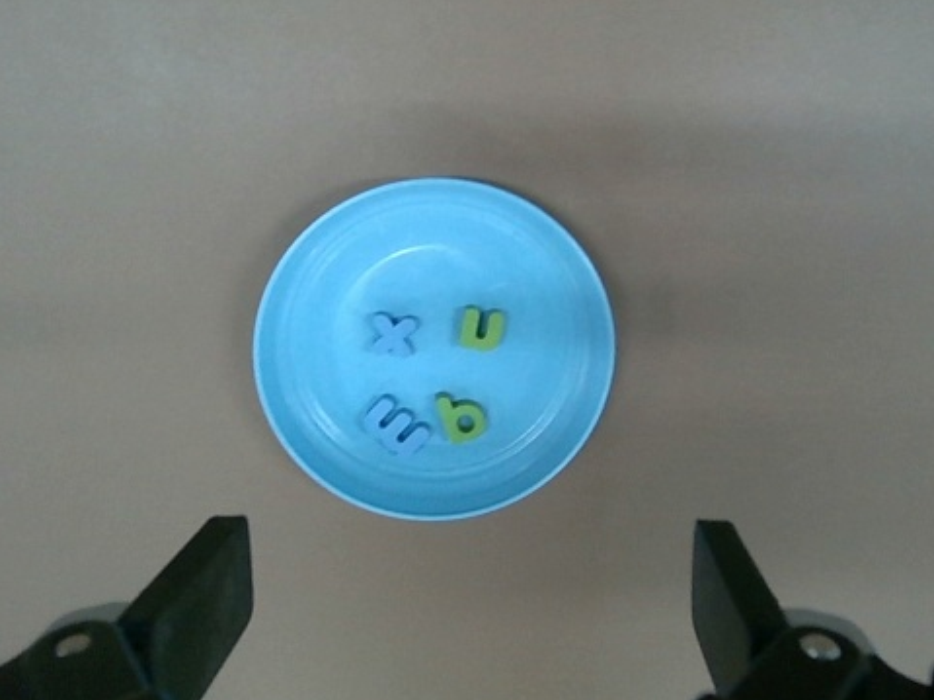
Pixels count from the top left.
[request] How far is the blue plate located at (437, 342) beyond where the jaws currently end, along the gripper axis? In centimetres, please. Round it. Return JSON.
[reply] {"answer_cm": 28}
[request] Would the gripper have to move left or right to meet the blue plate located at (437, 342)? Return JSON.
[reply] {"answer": "left"}
